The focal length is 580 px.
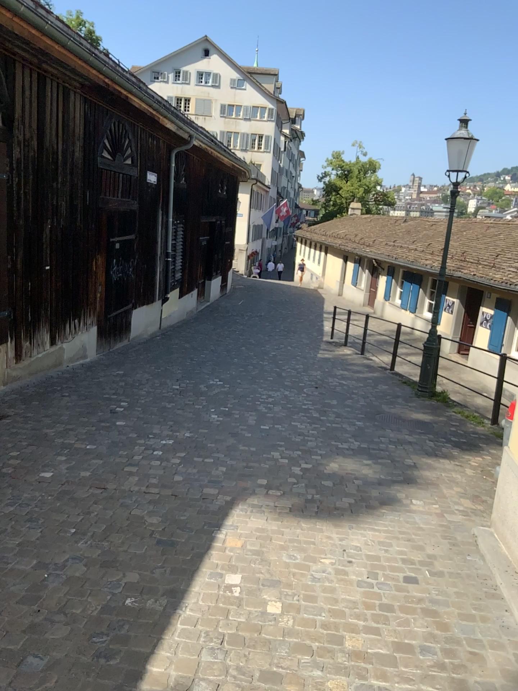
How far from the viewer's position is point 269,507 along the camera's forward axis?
4023mm

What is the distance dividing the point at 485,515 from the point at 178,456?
8.20 feet

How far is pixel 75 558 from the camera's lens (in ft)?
10.2

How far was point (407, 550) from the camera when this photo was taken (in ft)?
11.4

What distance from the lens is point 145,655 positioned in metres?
2.37

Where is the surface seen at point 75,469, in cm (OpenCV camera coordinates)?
(-143, 98, 448)

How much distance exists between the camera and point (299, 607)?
9.11 ft

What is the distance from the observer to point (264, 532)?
3.61 m

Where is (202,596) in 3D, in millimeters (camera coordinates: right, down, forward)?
(-283, 1238, 2826)

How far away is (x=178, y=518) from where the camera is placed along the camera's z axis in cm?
373

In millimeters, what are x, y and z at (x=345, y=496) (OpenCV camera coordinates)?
(642, 1154, 4352)

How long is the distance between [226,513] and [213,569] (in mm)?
787

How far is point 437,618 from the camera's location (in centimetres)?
276

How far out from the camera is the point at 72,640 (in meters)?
2.44

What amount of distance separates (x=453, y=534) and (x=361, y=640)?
1511mm
